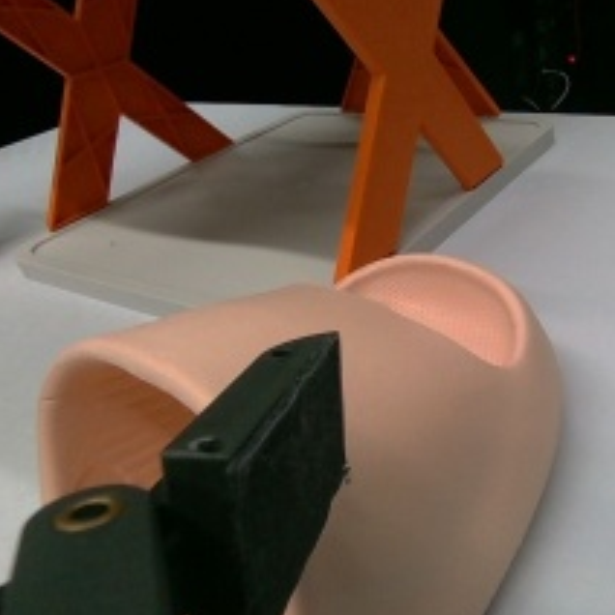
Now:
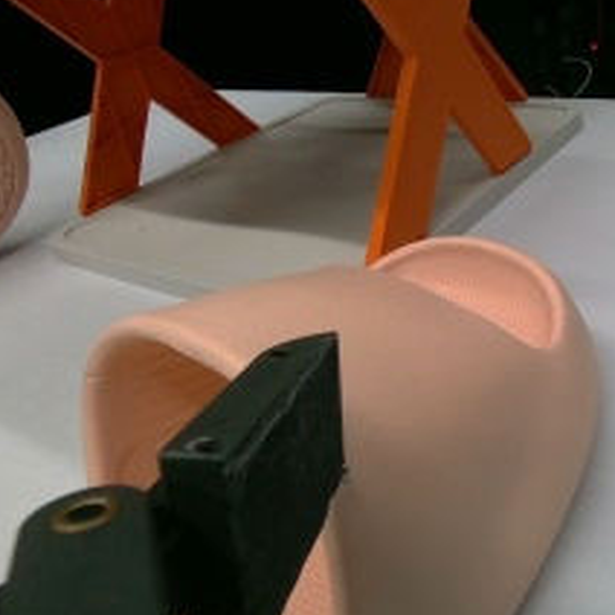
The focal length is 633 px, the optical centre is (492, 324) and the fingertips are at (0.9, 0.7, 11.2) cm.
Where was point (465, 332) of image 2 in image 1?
[430, 349]
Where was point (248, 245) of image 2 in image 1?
[218, 261]
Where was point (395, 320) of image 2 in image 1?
[362, 338]
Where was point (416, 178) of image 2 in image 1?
[385, 194]
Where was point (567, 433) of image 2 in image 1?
[529, 446]
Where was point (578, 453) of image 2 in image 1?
[542, 464]
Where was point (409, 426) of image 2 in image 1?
[382, 440]
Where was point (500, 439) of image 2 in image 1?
[460, 456]
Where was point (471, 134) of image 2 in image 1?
[441, 150]
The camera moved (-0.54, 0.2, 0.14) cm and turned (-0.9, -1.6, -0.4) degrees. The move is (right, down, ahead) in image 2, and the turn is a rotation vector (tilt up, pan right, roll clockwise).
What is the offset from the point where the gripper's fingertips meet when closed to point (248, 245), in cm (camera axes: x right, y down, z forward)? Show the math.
Same point in image 1: (218, 261)
Lens distortion: small
Corrected for the turn = (218, 261) rotated by (0.9, 1.6, 0.4) degrees = (239, 250)
Shift in x = 239 - 248 = -9 px, too small to triangulate
Depth by eye ~ 32.4 cm
Right of the camera = (x - centre x) * depth / focal length = (248 - 492) * 32.4 / 633 = -12.5 cm
Down from the camera = (y - centre y) * depth / focal length = (245 - 324) * 32.4 / 633 = -4.0 cm
From the fingertips = (right, down, depth) - fingertips = (-12.5, -4.0, 32.4) - (0.9, 0.7, 11.2) = (-13.4, -4.7, 21.2) cm
Between the fingers? no
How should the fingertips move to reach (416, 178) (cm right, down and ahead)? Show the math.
Same point in image 1: (385, 194)
Lens distortion: small
Corrected for the turn = (385, 194) rotated by (0.9, 1.6, 0.4) degrees = (404, 184)
Shift in x = 404 - 416 = -12 px
Pixels from centre = 404 - 492 = -88 px
Depth = (focal length * move right - pixels from centre * move ahead) / shift = (633 * (-0.54) - (-88) * 0.14) / (-12) = (-341.82 - (-12.32)) / (-12) = -329.5 / (-12) = 27.5 cm
Right of the camera = (x - centre x) * depth / focal length = (416 - 492) * 27.5 / 633 = -3.3 cm
Down from the camera = (y - centre y) * depth / focal length = (178 - 324) * 27.5 / 633 = -6.3 cm
From the fingertips = (right, down, depth) - fingertips = (-3.3, -6.3, 27.5) - (0.9, 0.7, 11.2) = (-4.2, -7.0, 16.3) cm
Between the fingers? no
